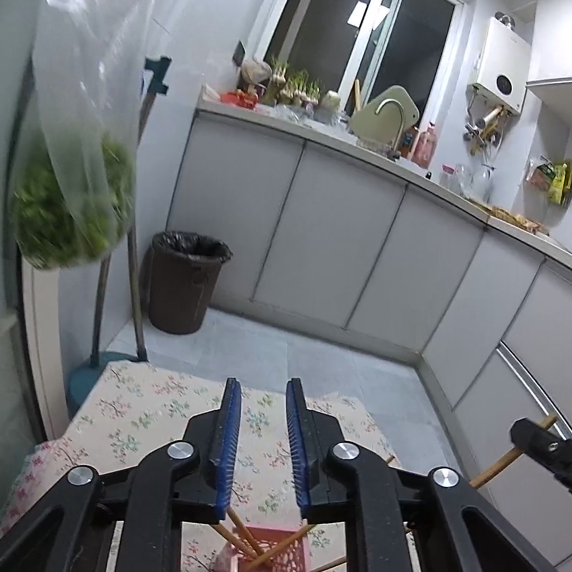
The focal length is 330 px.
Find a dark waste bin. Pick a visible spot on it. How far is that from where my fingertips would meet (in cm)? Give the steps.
Where the fingertips would meet: at (264, 394), depth ≈ 13.1 cm
Dark waste bin: at (187, 260), depth ≈ 97.4 cm
Ahead = object depth − fingertip depth = 97.4 − 13.1 = 84.3 cm
Right of the fingertips ≈ -23.9 cm
Down from the fingertips ≈ -18.4 cm
Distance = √(ahead² + right² + down²) = √(84.3² + (-23.9)² + (-18.4)²) = 89.5 cm
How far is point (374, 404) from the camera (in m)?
1.119
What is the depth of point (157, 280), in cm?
104.5
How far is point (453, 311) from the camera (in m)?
1.230
